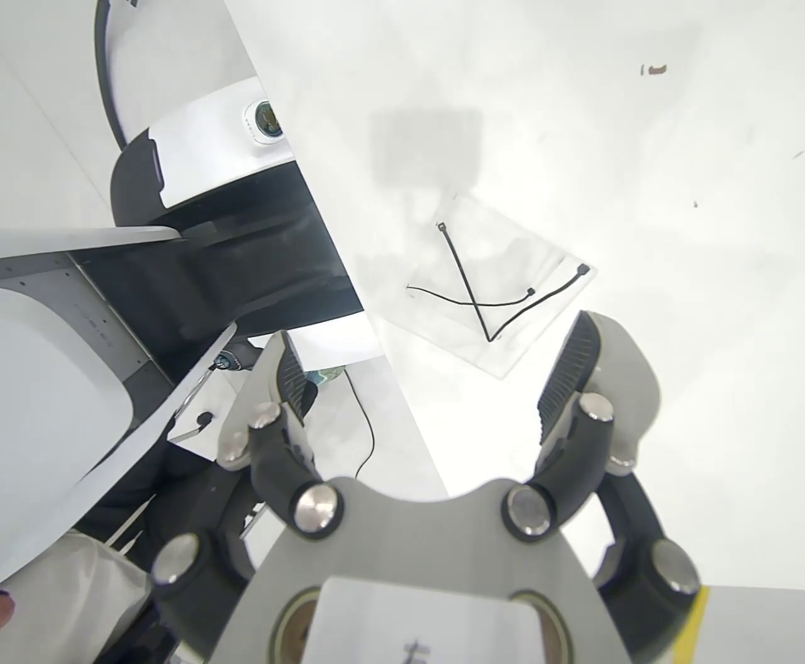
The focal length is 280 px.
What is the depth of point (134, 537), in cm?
67.3
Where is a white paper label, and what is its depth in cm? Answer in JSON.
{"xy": [361, 621], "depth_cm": 4.4}
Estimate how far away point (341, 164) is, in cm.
18.8
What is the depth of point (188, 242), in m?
0.502
